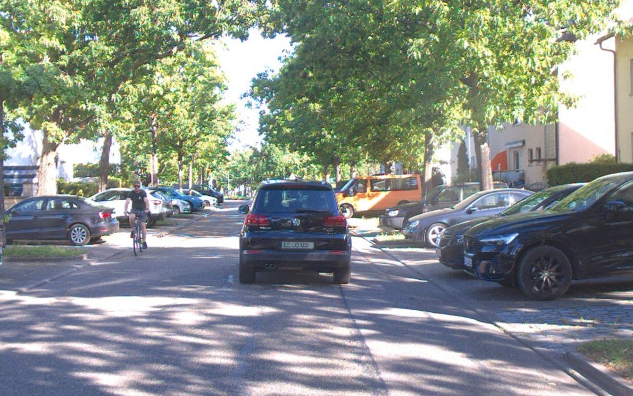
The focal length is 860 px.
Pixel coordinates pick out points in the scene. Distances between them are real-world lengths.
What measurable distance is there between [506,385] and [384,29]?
24668mm

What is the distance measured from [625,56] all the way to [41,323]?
3004 cm

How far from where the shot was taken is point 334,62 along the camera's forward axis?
3303cm

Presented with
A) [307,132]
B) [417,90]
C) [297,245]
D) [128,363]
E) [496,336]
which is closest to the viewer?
[128,363]

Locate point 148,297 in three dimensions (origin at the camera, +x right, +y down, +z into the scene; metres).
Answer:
(-2.46, 1.38, 12.57)

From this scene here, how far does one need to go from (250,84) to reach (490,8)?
79.6 feet

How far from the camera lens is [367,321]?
32.8ft

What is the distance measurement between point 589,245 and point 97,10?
1946cm

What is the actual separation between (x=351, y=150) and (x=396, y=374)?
4755 cm

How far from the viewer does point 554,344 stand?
28.5 feet

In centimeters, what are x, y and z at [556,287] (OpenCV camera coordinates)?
(327, 116, 1168)

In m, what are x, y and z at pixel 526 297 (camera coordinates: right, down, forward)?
(2.92, 1.32, 11.97)

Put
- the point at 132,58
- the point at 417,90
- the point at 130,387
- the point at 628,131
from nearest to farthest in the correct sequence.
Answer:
the point at 130,387 → the point at 417,90 → the point at 132,58 → the point at 628,131

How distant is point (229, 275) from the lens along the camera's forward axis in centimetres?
1529

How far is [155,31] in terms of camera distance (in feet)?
92.4

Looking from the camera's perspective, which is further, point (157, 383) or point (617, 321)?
point (617, 321)

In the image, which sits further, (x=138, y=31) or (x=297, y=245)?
(x=138, y=31)

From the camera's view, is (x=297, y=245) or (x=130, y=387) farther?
(x=297, y=245)

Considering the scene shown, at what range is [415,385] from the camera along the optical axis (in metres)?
6.77

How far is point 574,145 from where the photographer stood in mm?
43433

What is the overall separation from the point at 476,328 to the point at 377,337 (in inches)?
55.2

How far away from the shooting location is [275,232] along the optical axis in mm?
13121

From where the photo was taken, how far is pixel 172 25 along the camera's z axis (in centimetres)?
2593
